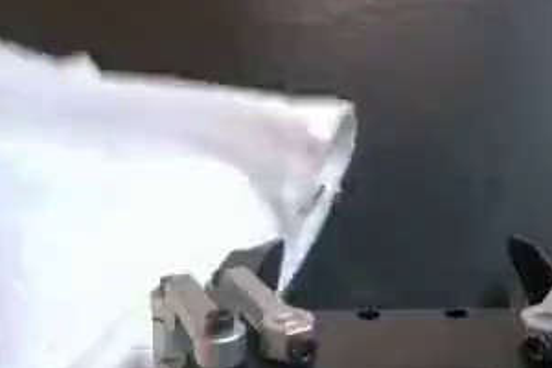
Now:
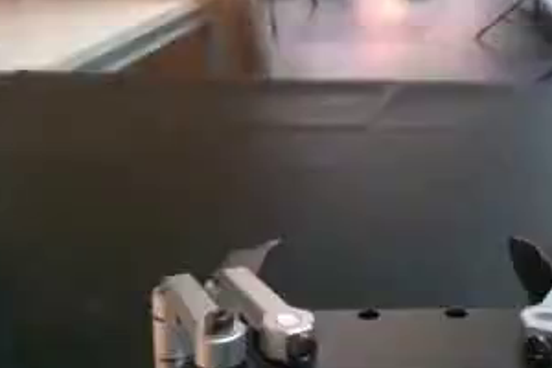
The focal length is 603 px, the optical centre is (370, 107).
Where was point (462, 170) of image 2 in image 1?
[469, 46]
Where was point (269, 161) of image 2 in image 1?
[245, 13]
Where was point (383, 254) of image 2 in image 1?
[369, 125]
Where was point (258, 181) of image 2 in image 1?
[229, 32]
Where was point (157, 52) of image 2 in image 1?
out of view
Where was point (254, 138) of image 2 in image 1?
out of view
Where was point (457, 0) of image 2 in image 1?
out of view
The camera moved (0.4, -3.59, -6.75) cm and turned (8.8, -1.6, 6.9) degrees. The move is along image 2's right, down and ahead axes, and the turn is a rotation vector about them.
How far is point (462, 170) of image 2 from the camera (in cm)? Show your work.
Match in image 1: (469, 46)
Lens distortion: small
Without the rotation = (469, 46) rotated by (-8.8, 1.6, -6.9) degrees = (483, 126)
Disparity in y = 126 − 170 = -44 px
Pixels from centre = 126 − 107 = 19 px
Depth = (focal length × move down − pixels from centre × move ahead) ÷ disparity = (603 × (-3.59) − 19 × (-6.75)) ÷ (-44) = (-2164.77 − (-128.25)) ÷ (-44) = -2036.52 ÷ (-44) = 46.3 cm
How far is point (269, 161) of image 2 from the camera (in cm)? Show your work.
Match in image 1: (245, 13)
Lens distortion: small
Without the rotation = (245, 13) rotated by (-8.8, 1.6, -6.9) degrees = (259, 121)
Disparity in y = 121 − 161 = -40 px
Pixels from centre = 121 − 107 = 14 px
Depth = (focal length × move down − pixels from centre × move ahead) ÷ disparity = (603 × (-3.59) − 14 × (-6.75)) ÷ (-40) = (-2164.77 − (-94.5)) ÷ (-40) = -2070.27 ÷ (-40) = 51.8 cm
